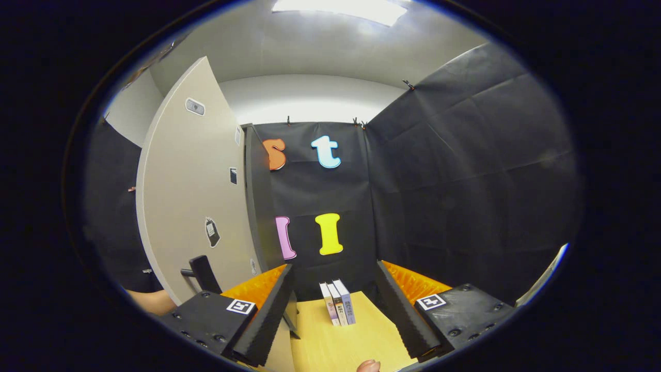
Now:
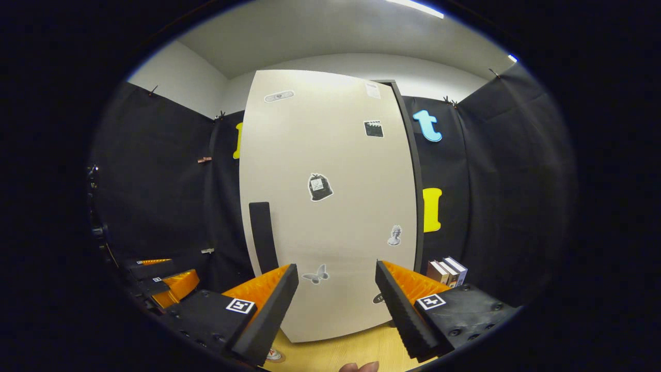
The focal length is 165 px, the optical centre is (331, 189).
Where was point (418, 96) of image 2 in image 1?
[323, 121]
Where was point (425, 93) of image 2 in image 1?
[333, 116]
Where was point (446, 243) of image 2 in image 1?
[353, 263]
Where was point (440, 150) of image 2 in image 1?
[340, 175]
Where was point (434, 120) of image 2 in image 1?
[334, 145]
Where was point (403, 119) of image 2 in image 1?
[245, 164]
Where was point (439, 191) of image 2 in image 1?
[336, 216]
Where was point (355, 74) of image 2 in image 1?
[266, 103]
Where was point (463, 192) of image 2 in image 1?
[366, 214]
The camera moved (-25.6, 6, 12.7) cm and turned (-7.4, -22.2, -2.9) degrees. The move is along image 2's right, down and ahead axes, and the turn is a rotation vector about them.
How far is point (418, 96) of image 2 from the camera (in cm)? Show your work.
Match in image 1: (323, 121)
Lens distortion: too large to triangulate
Estimated depth ≈ 101.8 cm
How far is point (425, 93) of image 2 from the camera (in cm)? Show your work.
Match in image 1: (333, 116)
Lens distortion: too large to triangulate
Estimated depth ≈ 101.7 cm
